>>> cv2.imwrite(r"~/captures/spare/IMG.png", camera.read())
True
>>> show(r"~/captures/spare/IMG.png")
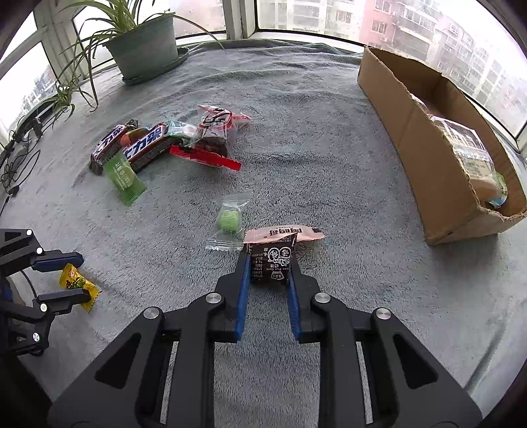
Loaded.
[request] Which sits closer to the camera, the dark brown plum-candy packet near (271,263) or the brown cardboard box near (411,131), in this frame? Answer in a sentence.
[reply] The closer one is the dark brown plum-candy packet.
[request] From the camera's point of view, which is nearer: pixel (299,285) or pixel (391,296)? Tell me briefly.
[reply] Pixel (299,285), it seems.
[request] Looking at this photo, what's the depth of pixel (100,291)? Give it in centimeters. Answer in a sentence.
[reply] Its depth is about 11.4 centimeters.
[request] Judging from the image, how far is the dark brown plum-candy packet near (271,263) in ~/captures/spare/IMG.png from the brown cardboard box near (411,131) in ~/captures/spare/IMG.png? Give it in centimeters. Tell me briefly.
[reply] Roughly 16.1 centimeters.
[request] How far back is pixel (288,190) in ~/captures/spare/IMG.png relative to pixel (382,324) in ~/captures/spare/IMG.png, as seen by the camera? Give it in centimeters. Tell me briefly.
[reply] By about 9.5 centimeters.
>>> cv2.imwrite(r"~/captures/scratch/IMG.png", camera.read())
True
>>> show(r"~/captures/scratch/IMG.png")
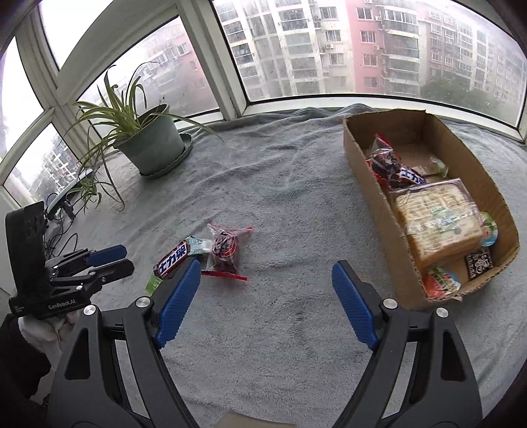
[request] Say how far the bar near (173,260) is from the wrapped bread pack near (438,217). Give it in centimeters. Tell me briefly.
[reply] Just about 30.9 centimeters.
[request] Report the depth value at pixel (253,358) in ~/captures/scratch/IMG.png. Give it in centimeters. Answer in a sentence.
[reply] Pixel (253,358) in ~/captures/scratch/IMG.png sits about 16.0 centimeters away.
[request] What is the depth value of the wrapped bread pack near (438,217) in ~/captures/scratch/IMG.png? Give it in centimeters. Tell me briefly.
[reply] Looks like 15.0 centimeters.
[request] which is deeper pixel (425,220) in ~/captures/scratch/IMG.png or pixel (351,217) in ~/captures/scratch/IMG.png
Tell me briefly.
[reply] Farther: pixel (351,217) in ~/captures/scratch/IMG.png
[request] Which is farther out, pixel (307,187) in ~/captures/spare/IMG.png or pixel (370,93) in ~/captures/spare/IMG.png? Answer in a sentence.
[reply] Pixel (370,93) in ~/captures/spare/IMG.png is the farther one.
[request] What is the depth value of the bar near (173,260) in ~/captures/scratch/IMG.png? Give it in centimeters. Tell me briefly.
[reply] Maybe 23.4 centimeters.
